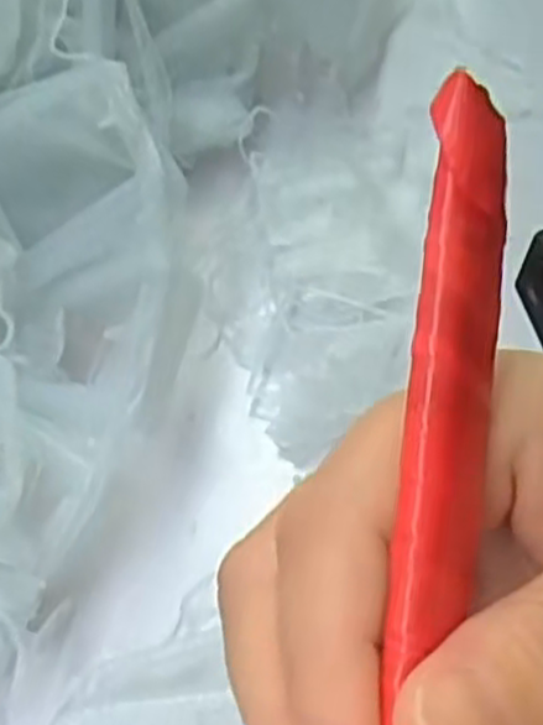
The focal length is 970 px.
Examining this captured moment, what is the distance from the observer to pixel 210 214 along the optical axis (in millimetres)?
395

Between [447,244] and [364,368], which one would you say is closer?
[447,244]

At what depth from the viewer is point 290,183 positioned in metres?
0.393

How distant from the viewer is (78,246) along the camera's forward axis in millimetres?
329

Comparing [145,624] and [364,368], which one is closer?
[145,624]

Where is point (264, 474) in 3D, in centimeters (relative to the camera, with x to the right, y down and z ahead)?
(-0.2, 3.8, 32.5)

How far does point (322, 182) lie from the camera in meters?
0.397

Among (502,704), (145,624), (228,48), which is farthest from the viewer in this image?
(228,48)

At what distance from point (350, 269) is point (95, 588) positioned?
151 mm

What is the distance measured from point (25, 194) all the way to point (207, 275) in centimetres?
7.6

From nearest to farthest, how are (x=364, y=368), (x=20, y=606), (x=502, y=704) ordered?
1. (x=502, y=704)
2. (x=20, y=606)
3. (x=364, y=368)

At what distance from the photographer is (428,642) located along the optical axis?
0.121 meters

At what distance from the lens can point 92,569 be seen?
0.295 metres

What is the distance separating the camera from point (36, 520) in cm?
27.0

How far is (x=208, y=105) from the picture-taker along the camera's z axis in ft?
1.350

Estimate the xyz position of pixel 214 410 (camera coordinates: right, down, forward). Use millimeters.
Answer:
(-20, 17, 343)

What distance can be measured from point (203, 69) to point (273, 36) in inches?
1.37

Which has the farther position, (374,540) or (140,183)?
(140,183)

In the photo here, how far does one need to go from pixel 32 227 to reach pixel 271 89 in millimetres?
154

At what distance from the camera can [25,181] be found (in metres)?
0.333

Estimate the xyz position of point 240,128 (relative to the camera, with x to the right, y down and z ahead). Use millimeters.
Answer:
(-12, -94, 408)

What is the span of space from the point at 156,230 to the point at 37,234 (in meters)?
0.052

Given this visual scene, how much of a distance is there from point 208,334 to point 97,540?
95 millimetres
